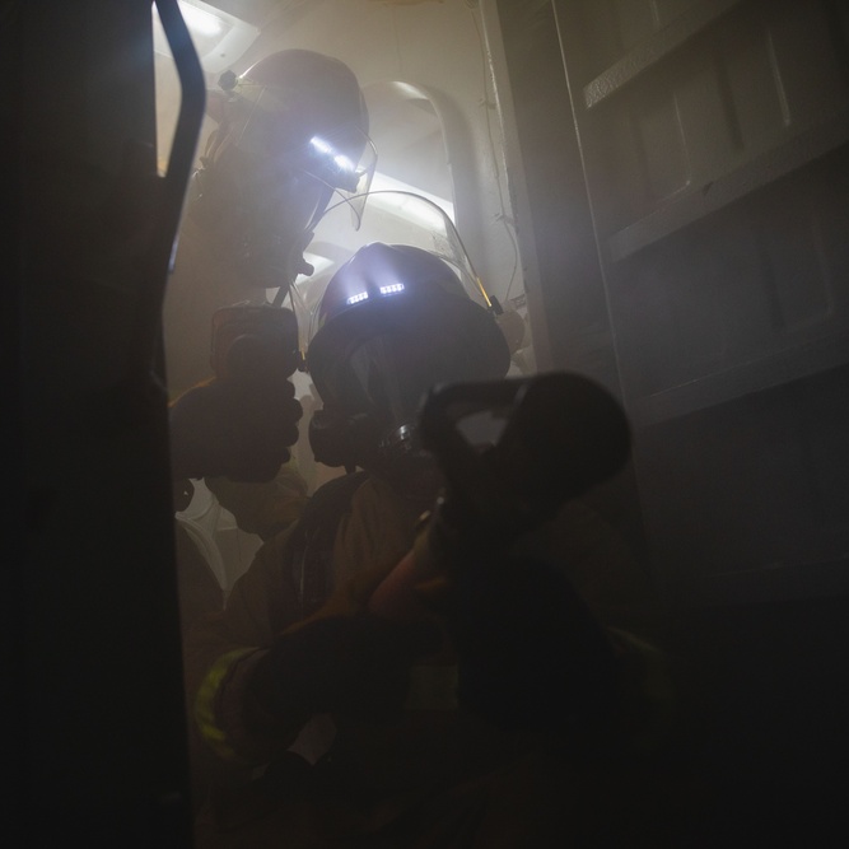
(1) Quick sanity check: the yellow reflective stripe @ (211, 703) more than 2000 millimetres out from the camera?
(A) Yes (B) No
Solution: B
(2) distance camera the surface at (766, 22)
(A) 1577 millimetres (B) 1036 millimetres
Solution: B
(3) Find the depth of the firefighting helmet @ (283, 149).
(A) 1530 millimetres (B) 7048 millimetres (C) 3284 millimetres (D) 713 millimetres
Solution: A
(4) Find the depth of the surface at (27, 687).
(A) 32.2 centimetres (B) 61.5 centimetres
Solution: B
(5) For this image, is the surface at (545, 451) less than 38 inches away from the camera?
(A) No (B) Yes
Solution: B
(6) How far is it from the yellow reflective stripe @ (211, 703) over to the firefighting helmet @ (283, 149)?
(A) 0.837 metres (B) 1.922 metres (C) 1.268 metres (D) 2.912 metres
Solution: A
